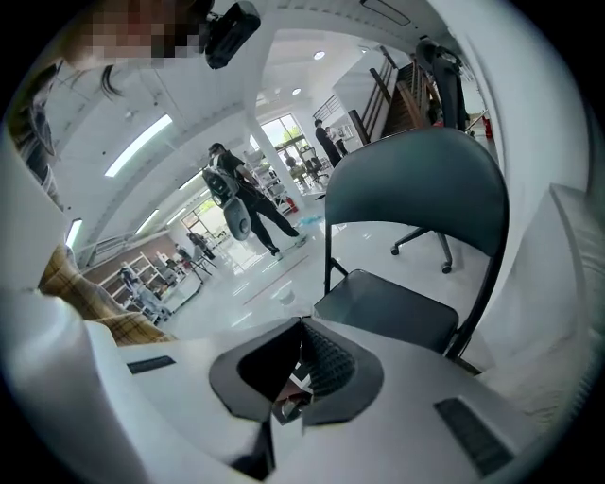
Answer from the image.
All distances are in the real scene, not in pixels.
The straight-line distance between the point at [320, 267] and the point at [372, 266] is 0.52 metres.
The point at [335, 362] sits 0.07 metres from the camera.
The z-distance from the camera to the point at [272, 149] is 2.79 metres.
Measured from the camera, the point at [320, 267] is 1.39 metres away.
